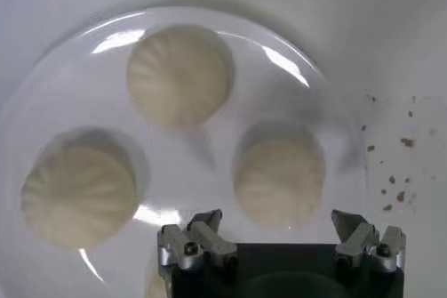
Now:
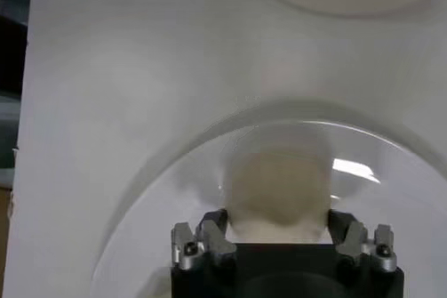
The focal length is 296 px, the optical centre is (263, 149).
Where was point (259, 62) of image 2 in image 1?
out of view
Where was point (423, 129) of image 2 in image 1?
[324, 43]
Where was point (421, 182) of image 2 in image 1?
[309, 84]
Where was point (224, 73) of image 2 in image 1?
out of view
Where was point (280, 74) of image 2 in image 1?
out of view
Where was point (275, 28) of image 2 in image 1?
out of view
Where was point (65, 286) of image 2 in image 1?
out of view
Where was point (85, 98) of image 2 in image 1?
out of view
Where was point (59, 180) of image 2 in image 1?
out of view
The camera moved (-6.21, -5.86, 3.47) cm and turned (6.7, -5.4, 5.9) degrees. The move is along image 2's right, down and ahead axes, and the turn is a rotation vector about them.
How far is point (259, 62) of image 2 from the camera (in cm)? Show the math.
Match in image 1: out of view, so can't triangulate
Depth by eye ≈ 25.7 cm
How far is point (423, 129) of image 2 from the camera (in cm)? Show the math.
Match in image 1: (324, 43)
Lens distortion: small
Corrected for the turn = (324, 43) rotated by (-6.7, 5.4, -5.9) degrees = (342, 72)
Parallax in x = 342 − 423 = -81 px
Pixels from centre = 342 − 263 = 79 px
Depth = (focal length × move right − pixels from centre × move ahead) / parallax = (296 × (-6.21) − 79 × 3.47) / (-81) = (-1838.16 − 274.13) / (-81) = -2112.29 / (-81) = 26.1 cm
